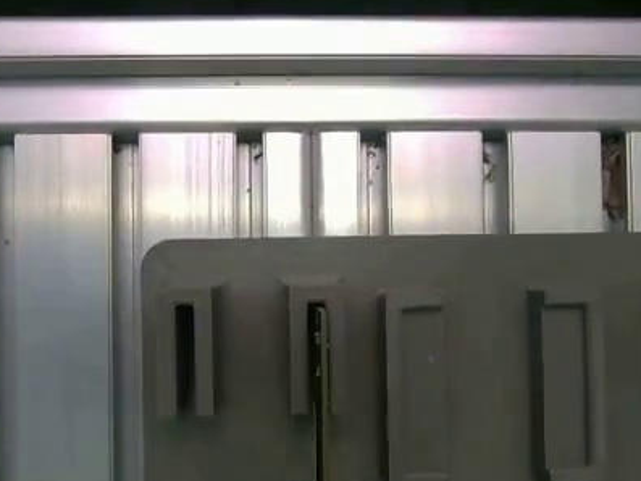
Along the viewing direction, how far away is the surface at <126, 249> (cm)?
About 20.1 cm.

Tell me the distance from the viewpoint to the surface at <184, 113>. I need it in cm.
Depth: 20.5 cm.

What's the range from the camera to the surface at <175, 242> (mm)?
That's 195 mm.

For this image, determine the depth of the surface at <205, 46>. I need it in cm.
The depth is 20.5 cm.

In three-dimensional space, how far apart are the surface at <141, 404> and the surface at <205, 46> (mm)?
The distance is about 116 mm.

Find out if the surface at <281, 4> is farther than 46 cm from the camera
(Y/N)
Y

